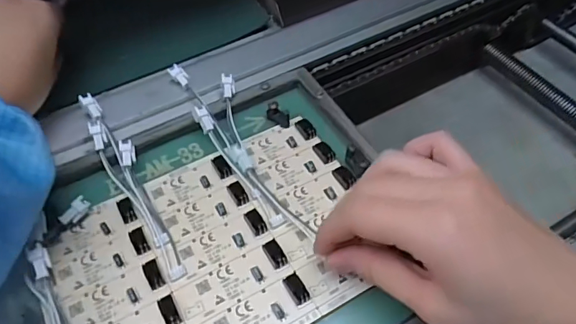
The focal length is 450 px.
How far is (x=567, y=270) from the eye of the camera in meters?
0.187

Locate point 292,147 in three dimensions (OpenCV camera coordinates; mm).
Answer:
(3, -10, 312)

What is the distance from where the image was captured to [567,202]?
40.3 centimetres

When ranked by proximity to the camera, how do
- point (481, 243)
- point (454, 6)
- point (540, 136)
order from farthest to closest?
point (540, 136), point (454, 6), point (481, 243)

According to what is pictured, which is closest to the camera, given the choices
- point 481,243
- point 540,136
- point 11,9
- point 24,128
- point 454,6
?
point 481,243

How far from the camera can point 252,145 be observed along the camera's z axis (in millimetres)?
314

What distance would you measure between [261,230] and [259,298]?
0.131ft

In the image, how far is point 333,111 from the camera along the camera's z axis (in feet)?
1.048

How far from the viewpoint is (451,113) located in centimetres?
47.0

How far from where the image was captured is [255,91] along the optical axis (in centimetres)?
33.2

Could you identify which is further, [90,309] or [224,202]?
[224,202]

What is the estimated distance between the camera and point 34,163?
23.7 centimetres

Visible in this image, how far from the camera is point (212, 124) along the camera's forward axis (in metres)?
0.304

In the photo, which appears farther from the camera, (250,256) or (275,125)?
(275,125)

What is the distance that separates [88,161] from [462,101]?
1.207 feet

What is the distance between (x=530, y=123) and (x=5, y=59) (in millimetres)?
454

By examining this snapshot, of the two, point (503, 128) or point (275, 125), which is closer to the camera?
point (275, 125)

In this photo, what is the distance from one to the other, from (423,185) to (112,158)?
20.1cm

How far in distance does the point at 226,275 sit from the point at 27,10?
207 mm

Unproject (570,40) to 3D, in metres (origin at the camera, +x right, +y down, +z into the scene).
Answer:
(0.296, -0.127, 0.473)

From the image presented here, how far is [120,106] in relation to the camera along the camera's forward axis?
1.063 ft

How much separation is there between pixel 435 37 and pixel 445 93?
3.43 inches

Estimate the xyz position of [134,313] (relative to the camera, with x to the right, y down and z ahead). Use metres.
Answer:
(-0.083, 0.082, 0.246)
